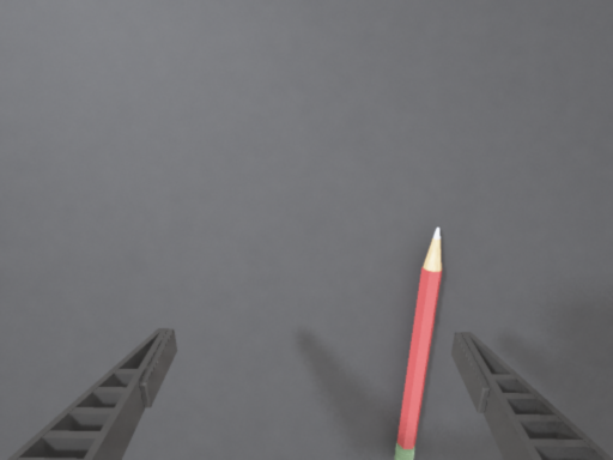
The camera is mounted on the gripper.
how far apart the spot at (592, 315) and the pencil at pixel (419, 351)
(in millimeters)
101 millimeters.
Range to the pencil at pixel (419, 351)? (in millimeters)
225 millimeters.
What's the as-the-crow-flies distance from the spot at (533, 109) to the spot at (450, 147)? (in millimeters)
44 millimeters.
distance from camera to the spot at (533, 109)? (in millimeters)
203 millimeters.
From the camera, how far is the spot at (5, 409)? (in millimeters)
243 millimeters.
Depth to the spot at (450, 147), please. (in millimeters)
207 millimeters.
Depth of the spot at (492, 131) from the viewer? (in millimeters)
205 millimeters.
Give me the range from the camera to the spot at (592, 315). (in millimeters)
232 millimeters.
